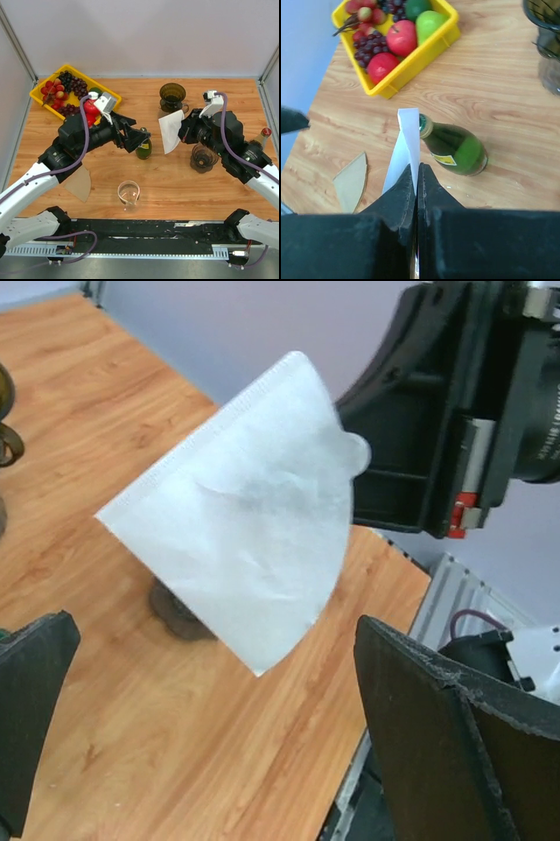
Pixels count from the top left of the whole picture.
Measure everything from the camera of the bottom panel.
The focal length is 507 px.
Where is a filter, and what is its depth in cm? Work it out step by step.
Location: (245, 521)
Edges: (176, 597), (362, 438)
Size in the image = √((362 − 176)² + (597 − 438)²) = 245 px
True size ≈ 11.0 cm
Distance = focal length × true size / size in the image = 507 × 11.0 / 245 = 22.8 cm
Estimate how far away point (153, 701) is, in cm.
46.9
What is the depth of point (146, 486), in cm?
22.6
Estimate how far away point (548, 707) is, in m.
0.085
